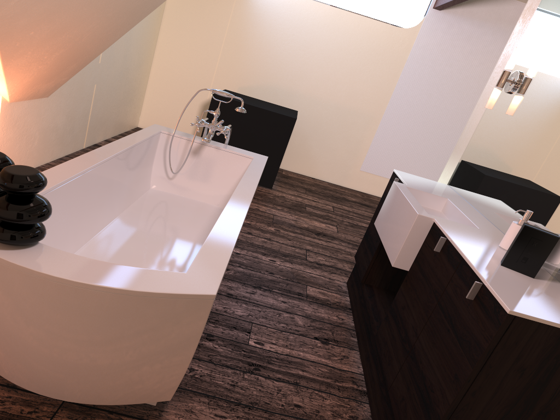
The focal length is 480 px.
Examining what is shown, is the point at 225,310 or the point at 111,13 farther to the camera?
the point at 111,13

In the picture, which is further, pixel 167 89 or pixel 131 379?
pixel 167 89

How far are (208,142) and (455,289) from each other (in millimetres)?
1723

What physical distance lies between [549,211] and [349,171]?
14.0ft

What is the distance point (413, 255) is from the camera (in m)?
2.17

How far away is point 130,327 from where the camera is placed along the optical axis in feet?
4.43

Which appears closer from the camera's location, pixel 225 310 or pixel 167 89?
pixel 225 310

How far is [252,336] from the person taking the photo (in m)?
2.45

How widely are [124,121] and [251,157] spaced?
9.49 ft

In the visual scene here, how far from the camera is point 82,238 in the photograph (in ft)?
7.15

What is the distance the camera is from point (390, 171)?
20.1ft

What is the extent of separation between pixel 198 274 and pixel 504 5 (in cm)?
548

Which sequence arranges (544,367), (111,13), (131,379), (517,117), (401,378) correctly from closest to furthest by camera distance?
(544,367) → (131,379) → (401,378) → (517,117) → (111,13)

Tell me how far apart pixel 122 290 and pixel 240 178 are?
201cm

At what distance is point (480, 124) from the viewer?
2.92 meters

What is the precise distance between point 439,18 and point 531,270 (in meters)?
4.65

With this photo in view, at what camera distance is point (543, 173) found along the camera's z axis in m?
2.07

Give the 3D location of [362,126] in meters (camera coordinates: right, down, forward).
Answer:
(1.01, -1.26, 5.93)

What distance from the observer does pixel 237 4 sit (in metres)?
5.54

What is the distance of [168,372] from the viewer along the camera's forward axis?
5.14 ft

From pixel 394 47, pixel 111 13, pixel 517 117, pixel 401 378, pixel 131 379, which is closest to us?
pixel 131 379

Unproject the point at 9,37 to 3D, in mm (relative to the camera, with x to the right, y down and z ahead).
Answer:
(-1257, -890, 2248)

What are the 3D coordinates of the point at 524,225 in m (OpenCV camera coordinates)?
(0.84, -0.01, 1.65)
